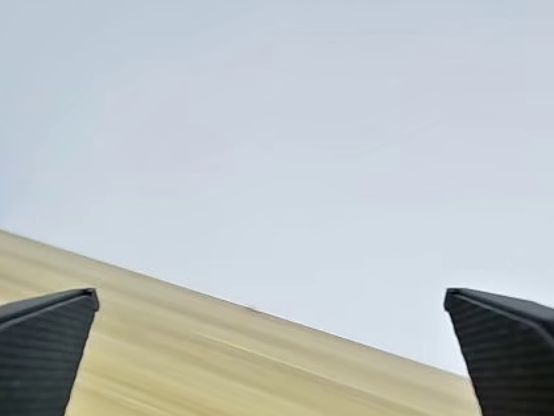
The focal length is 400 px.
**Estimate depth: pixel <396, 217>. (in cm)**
73.0 centimetres

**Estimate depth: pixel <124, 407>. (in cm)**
37.1 centimetres

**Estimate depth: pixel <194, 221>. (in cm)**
82.8 centimetres

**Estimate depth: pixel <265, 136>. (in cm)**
78.9 centimetres

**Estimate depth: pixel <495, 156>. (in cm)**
69.0 centimetres

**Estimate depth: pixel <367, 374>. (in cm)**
60.8 centimetres

